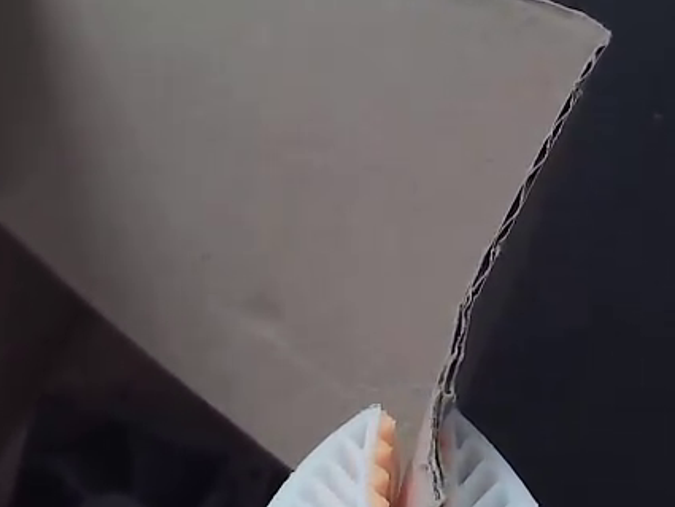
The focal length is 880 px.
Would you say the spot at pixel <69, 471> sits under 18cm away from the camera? No.
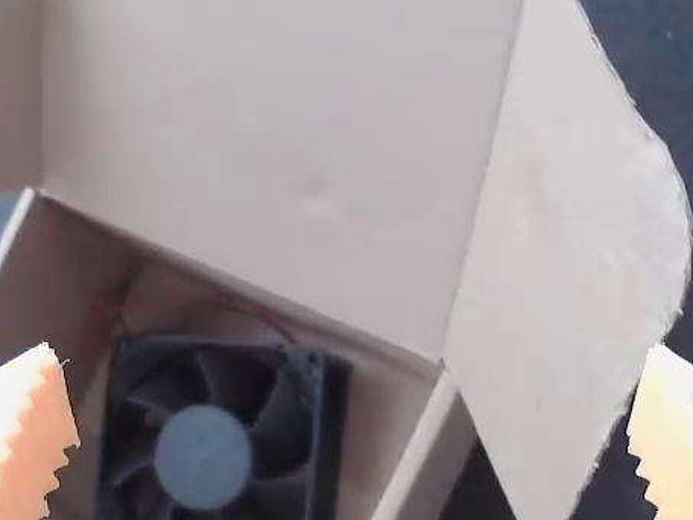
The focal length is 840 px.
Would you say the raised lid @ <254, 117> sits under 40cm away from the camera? Yes.
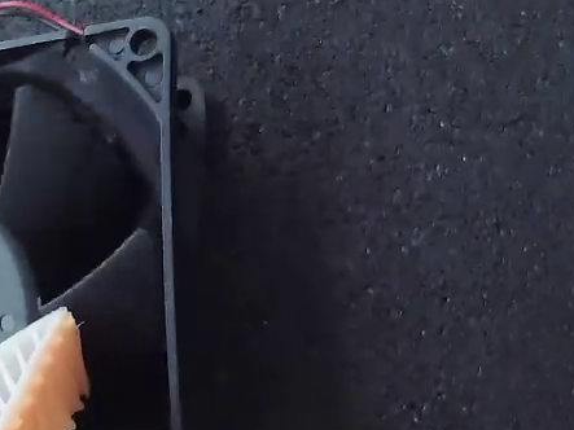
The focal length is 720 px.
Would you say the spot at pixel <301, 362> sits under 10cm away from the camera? No.
